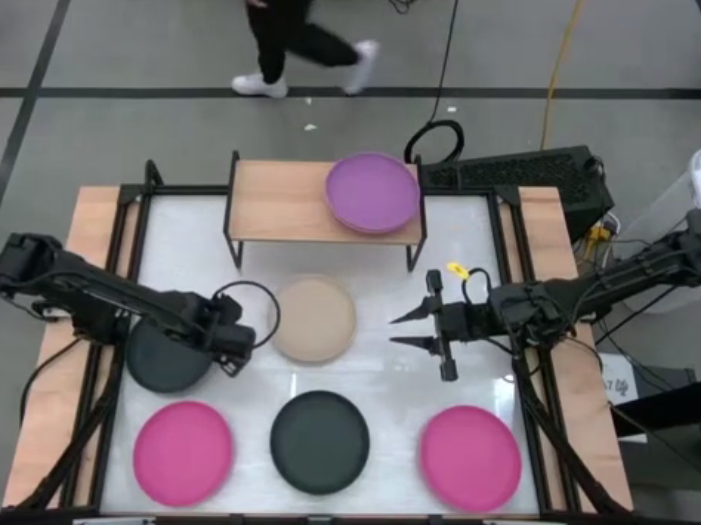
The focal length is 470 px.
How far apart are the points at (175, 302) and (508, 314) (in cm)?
49.2
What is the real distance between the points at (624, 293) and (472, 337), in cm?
33.1
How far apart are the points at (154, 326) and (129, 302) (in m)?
0.057
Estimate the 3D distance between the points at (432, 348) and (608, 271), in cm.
29.6
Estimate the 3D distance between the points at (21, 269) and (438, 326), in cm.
64.1
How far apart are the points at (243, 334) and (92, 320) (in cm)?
32.1
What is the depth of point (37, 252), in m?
0.693
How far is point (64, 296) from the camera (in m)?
0.791
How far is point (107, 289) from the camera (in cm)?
68.3
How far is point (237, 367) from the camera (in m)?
0.878
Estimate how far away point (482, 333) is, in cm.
74.7
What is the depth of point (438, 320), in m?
0.767
